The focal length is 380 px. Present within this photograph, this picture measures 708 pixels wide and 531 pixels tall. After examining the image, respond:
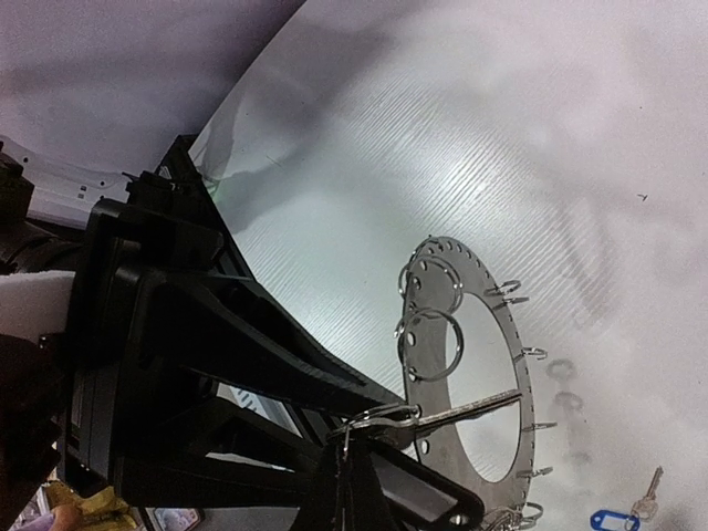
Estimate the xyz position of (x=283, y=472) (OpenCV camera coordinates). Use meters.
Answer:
(-0.019, 0.065, 0.105)

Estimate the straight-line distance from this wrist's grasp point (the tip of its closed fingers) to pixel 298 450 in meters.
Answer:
0.038

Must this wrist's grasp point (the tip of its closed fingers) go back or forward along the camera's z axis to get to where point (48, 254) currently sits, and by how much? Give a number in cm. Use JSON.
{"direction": "forward", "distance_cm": 2.8}

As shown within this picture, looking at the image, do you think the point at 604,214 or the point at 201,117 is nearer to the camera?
the point at 604,214

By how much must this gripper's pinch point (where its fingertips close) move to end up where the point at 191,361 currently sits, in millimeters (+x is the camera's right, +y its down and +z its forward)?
(-40, -27, -2)

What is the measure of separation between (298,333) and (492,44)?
40.1cm

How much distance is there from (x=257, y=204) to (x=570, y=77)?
16.56 inches

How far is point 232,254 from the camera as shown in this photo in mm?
523

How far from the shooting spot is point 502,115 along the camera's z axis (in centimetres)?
34.3

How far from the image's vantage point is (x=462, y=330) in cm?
33.5

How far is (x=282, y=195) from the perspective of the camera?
48.8 centimetres

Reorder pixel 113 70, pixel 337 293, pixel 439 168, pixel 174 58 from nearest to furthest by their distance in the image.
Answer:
pixel 439 168, pixel 337 293, pixel 113 70, pixel 174 58

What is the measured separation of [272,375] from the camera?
0.316 ft

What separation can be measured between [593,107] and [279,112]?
41.6cm

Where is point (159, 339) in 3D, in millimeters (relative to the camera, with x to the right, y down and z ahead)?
(-48, 19, 90)

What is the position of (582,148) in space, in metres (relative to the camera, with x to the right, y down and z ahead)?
(0.223, -0.109, 0.295)

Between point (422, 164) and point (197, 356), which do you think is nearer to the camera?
point (197, 356)

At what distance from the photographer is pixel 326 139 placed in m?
0.464

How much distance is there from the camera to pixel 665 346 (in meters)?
0.231

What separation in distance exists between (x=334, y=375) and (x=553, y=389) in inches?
10.07

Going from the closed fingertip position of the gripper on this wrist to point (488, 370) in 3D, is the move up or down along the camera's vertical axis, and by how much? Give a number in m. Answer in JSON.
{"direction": "down", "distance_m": 0.042}

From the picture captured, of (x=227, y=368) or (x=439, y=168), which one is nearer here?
(x=227, y=368)

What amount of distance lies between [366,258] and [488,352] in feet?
0.526

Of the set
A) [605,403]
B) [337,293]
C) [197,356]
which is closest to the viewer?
[197,356]

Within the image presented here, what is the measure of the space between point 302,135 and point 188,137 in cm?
32.1

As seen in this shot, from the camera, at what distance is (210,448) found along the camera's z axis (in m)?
0.118

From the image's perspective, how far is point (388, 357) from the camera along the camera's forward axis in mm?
371
